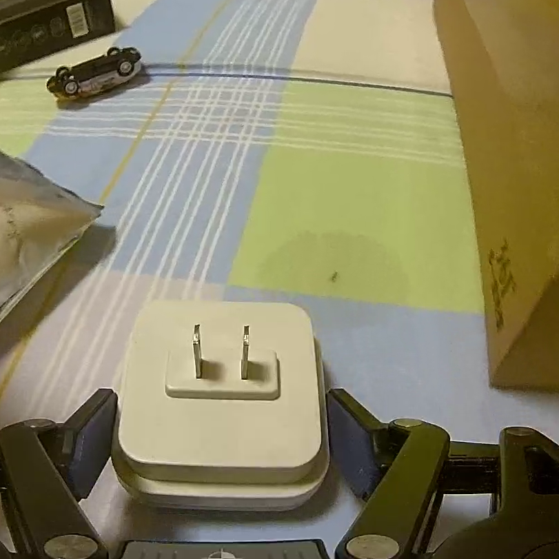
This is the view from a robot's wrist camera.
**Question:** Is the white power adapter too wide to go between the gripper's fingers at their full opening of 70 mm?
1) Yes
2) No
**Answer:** 2) No

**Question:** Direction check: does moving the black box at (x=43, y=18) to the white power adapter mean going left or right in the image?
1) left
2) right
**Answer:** 2) right

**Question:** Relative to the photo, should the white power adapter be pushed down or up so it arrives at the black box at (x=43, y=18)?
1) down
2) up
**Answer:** 2) up

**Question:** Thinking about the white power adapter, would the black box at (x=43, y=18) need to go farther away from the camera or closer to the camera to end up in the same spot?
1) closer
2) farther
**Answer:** 1) closer

